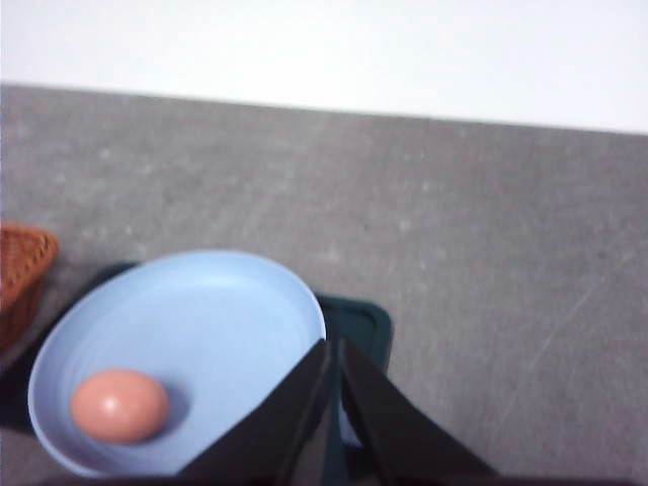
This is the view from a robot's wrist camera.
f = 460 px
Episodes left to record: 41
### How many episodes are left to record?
There are 41 episodes left to record.

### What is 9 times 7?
It is 63

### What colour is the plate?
The plate is light blue.

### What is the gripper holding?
Nothing that can be seen

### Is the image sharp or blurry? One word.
Blurry

### Identify whichever of pixel 524,106 and pixel 192,242 lies farther from the camera.
Pixel 524,106.

### Please compare the egg at 119,406 and pixel 24,386 and say which is nearer to the camera.
The egg at 119,406.

### Which has more distance from the camera: pixel 377,290 or pixel 441,93?
Pixel 441,93.

